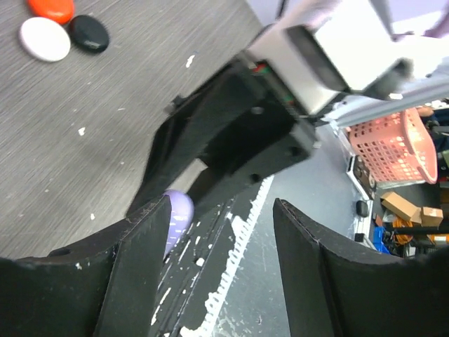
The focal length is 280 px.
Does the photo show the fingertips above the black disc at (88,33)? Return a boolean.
false
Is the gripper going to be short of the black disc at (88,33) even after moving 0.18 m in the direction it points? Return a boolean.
true
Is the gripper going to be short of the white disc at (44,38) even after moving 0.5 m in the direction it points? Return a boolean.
false
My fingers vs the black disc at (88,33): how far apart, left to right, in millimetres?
175 left
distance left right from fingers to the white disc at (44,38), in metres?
0.21 left
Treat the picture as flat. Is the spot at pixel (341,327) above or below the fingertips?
below
